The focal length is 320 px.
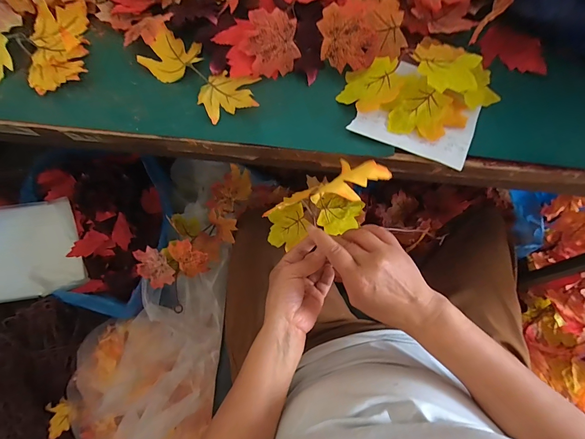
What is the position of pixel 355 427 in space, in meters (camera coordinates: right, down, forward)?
(0.056, 0.184, 0.280)

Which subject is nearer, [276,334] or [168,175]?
[276,334]

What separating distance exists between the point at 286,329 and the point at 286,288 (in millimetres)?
45

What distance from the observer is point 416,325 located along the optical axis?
32.5 centimetres

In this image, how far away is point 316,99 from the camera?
1.409 ft

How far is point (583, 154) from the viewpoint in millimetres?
434

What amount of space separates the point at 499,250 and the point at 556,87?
275 millimetres

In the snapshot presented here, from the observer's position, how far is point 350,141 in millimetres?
399

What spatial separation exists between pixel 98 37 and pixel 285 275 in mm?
465

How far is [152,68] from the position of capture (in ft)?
1.490

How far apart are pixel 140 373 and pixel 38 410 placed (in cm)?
32.6

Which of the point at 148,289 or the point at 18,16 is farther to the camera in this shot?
the point at 148,289

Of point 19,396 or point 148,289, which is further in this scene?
point 19,396

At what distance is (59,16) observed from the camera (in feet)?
1.590

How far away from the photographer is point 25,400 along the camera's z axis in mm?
755

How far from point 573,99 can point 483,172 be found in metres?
0.188

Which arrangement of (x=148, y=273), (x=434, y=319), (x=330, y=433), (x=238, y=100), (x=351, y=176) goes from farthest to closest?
(x=148, y=273)
(x=238, y=100)
(x=351, y=176)
(x=434, y=319)
(x=330, y=433)

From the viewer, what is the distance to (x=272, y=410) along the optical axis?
1.105 feet

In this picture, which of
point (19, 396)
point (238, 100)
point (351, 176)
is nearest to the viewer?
point (351, 176)

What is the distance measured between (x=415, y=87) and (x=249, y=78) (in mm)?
221

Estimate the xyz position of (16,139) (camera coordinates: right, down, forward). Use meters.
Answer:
(-0.401, -0.116, 0.458)

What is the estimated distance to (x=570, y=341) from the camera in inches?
31.29

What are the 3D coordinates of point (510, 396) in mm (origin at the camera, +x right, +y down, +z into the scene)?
(204, 165, 296)
